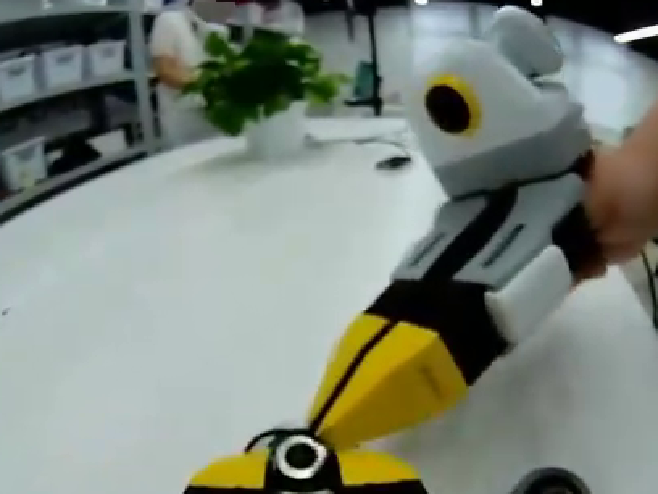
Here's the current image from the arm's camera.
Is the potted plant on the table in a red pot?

No, the pot is white.

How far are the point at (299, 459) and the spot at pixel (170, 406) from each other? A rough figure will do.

Just about 8 cm.

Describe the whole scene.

A hand on the right holds a grey, black and yellow device above a white table, with its yellow end pointing down toward another yellow and black part at the bottom edge. A leafy green plant in a white pot stands at the far side of the table. Behind it, a person in light clothing stands near shelves holding white bins.

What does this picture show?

It shows a hand holding a grey, black and yellow device over a white table, with a potted plant, a person and storage shelves in the background.

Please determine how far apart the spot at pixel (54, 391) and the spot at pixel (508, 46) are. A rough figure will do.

31 cm or so.

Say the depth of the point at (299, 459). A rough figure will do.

Approximately 11 cm.

